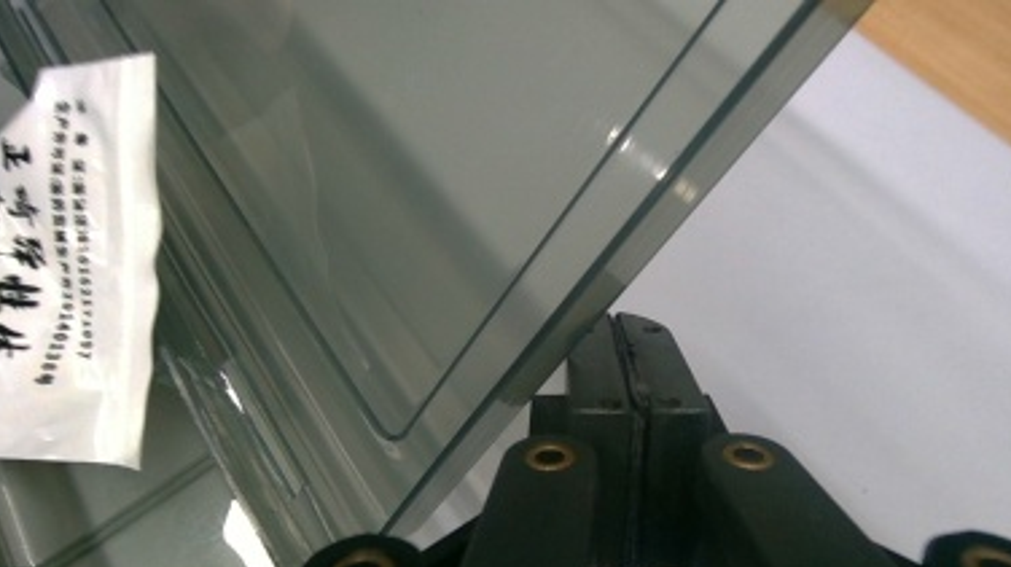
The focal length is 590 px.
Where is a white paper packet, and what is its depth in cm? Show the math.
Location: (73, 253)
Endpoints: (76, 65), (76, 460)
Size in the image = 460 − 65 = 395 px
Actual size ≈ 7.7 cm
Distance from the camera = focal length × actual size / size in the image = 590 × 7.7 / 395 = 11.5 cm
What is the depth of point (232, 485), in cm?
12.6
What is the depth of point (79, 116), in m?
0.11
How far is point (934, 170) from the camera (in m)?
0.17
